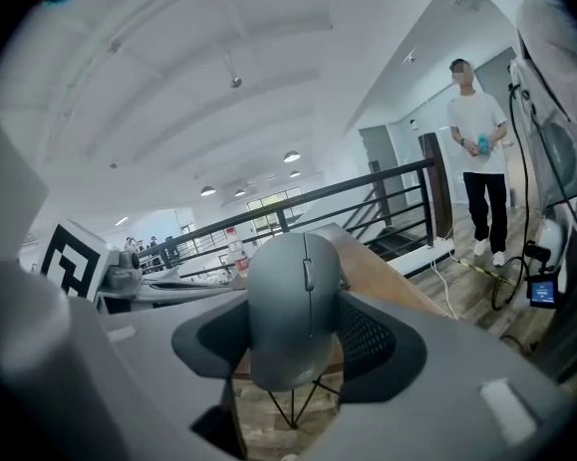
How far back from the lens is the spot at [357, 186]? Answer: Its depth is about 1.16 meters.
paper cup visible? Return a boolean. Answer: False
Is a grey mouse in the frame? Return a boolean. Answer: True
